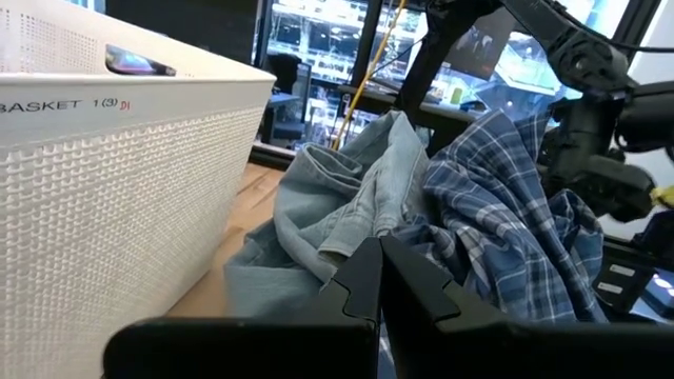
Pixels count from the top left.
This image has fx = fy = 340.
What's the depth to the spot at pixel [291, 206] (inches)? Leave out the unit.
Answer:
14.1
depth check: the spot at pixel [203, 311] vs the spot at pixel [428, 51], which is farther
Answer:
spot at pixel [428, 51]
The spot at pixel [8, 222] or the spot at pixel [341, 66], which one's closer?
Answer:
spot at pixel [8, 222]
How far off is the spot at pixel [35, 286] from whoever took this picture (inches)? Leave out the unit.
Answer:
5.7
